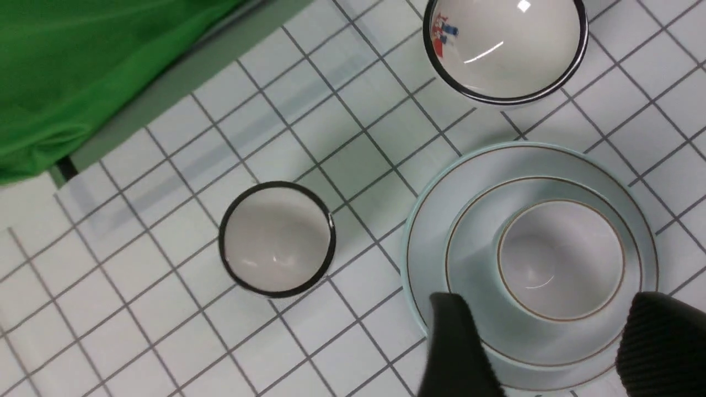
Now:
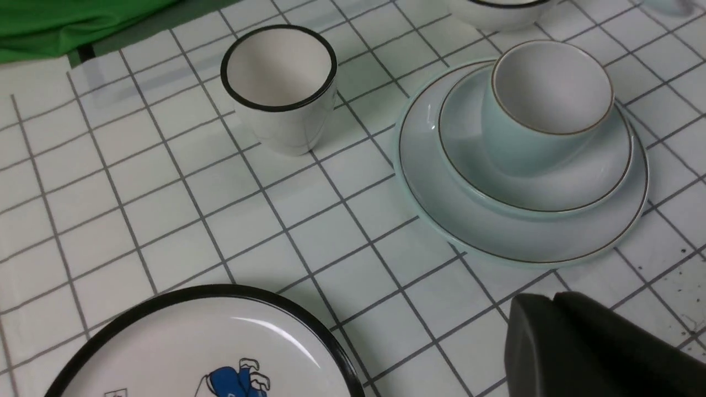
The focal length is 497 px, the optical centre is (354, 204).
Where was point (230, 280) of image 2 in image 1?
out of view
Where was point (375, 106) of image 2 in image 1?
[378, 203]
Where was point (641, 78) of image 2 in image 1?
[660, 139]
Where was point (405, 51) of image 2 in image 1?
[401, 127]
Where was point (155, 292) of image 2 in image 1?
out of view
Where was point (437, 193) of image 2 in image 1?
hidden
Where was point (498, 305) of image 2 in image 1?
out of view
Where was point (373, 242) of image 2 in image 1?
[392, 364]
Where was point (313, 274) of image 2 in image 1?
out of view
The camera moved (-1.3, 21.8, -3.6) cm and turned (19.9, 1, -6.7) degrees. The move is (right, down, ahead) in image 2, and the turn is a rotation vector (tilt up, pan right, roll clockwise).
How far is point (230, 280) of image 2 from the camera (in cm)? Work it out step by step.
Match in image 1: out of view, so can't triangulate
Depth by eye: about 34.0 cm
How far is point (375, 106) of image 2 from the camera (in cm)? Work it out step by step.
Match in image 1: (378, 203)
Lens distortion: small
Corrected for the turn = (378, 203) rotated by (-19.9, -1, 6.7) degrees = (360, 385)
Shift in y = 385 - 106 = 279 px
Pixels from centre = 385 - 204 = 181 px
Depth = (focal length * move down - pixels from centre * move ahead) / shift = (497 * 21.8 - 181 * (-3.6)) / 279 = (10834.6 - (-651.6)) / 279 = 11486.2 / 279 = 41.2 cm
